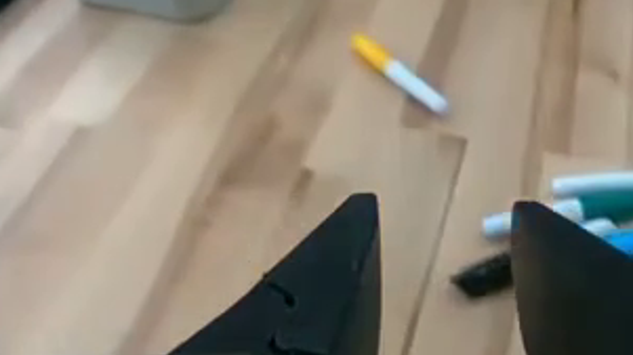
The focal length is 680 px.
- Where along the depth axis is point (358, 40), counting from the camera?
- 17.5 inches, roughly.
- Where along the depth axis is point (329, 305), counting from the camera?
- 2.8 inches, roughly.
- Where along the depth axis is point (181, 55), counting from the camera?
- 18.4 inches, roughly.
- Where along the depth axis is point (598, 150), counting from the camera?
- 14.7 inches, roughly.
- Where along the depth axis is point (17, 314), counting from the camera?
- 14.1 inches, roughly.
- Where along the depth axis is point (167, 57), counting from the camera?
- 18.4 inches, roughly.
